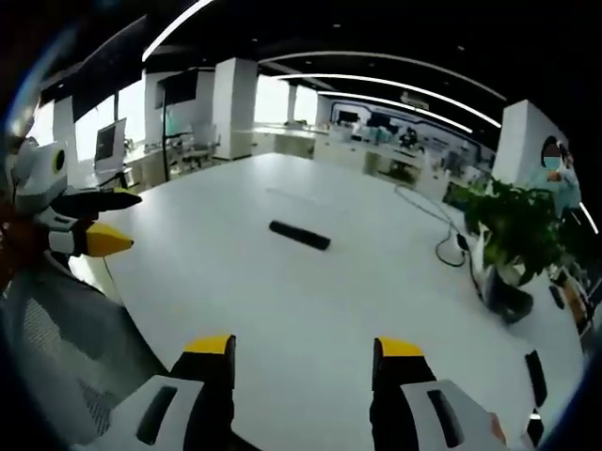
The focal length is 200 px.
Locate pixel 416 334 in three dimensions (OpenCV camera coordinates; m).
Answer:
(0.191, 0.160, 0.267)

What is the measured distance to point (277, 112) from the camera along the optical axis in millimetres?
4243

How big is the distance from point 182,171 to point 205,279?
285.5 centimetres

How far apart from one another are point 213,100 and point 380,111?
161.84 inches

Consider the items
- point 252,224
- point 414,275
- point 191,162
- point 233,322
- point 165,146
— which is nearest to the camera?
point 233,322

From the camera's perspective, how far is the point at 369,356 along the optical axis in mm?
239

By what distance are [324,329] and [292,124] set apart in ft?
15.801

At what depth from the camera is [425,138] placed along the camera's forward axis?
3704 mm

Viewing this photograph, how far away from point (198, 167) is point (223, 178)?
2.681 meters

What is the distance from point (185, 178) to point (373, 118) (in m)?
5.090

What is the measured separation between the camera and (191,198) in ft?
1.925

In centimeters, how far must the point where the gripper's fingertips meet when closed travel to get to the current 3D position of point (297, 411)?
15.4

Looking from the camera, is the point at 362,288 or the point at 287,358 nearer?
the point at 287,358

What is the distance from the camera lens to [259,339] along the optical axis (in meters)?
0.249

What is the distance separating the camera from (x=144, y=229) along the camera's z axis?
0.419 metres

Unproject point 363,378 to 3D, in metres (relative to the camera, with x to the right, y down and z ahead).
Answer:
(0.082, 0.185, 0.210)

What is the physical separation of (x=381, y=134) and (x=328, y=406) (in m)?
4.619

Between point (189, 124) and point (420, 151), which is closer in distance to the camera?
point (189, 124)

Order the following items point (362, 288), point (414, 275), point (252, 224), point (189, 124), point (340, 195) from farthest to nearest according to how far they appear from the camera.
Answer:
point (189, 124) → point (340, 195) → point (252, 224) → point (414, 275) → point (362, 288)

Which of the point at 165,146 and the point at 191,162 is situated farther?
the point at 191,162

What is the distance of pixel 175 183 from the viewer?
2.294 ft

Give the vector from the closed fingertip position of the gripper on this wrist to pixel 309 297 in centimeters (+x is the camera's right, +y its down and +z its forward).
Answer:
(0.1, 4.1, 19.6)

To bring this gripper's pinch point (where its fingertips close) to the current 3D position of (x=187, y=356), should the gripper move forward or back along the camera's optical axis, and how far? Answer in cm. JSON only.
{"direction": "back", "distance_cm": 5.6}

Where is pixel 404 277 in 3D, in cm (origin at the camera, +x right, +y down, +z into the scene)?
(22.0, 8.1, 38.3)

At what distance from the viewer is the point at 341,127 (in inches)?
105.58

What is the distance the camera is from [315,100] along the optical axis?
15.215 feet

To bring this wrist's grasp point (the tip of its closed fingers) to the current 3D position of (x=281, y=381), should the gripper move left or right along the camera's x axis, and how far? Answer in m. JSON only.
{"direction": "left", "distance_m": 0.037}
